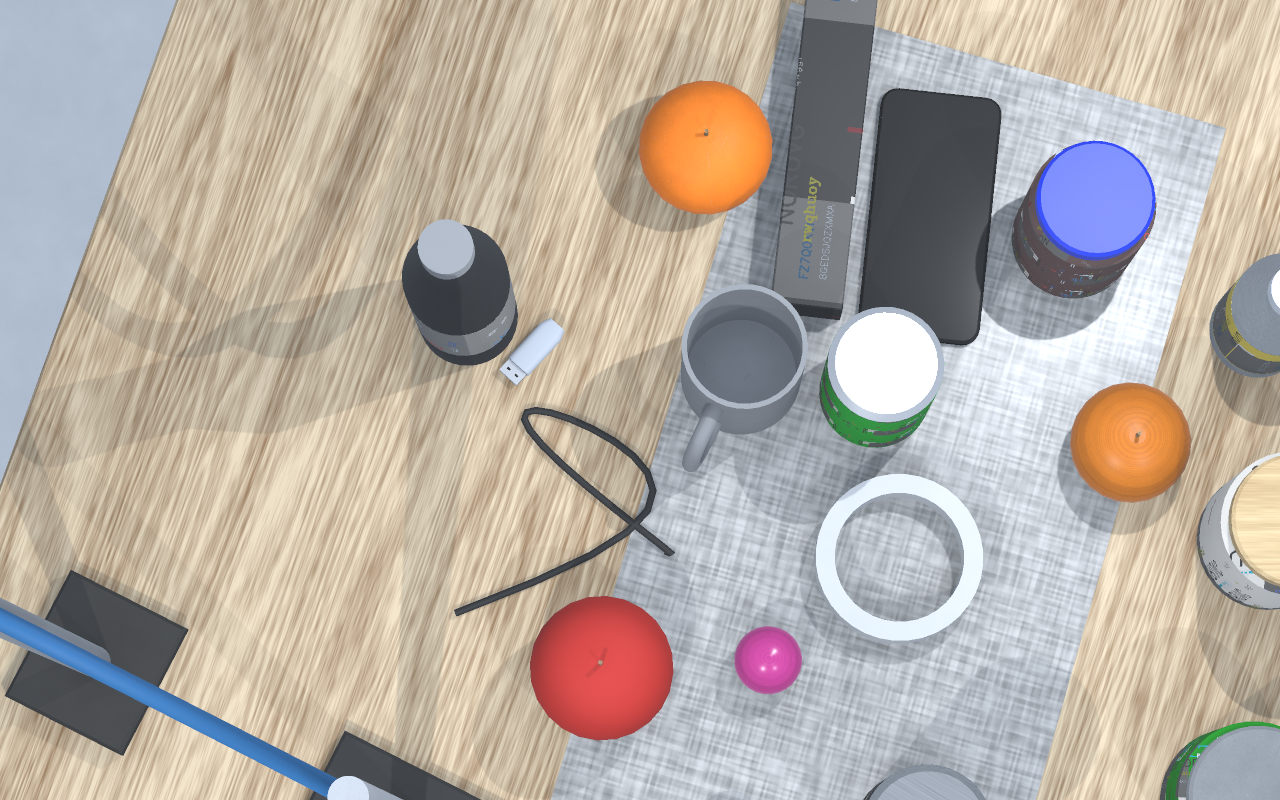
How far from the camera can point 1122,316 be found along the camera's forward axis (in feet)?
7.293

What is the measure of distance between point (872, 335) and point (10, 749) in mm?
566

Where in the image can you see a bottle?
[460,293]

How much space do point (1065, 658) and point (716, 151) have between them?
1.192ft

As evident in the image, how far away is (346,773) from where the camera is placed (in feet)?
7.132

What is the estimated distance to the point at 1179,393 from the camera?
221.7cm

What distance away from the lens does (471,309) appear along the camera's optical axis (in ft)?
6.791

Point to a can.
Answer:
(881, 376)

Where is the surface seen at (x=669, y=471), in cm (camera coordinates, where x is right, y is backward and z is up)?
(1.8, -221.2, -4.3)

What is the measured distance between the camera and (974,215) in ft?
7.296

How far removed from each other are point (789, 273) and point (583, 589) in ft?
0.733

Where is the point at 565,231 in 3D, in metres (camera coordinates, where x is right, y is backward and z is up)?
(-0.045, -2.233, 0.101)

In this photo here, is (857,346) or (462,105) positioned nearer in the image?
(857,346)

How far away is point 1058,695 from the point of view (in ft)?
7.191

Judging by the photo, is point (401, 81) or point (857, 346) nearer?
point (857, 346)

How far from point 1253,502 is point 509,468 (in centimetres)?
44.1

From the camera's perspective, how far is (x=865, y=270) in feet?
7.283

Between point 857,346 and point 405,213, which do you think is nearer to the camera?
point 857,346

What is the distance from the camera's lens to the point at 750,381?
7.267ft
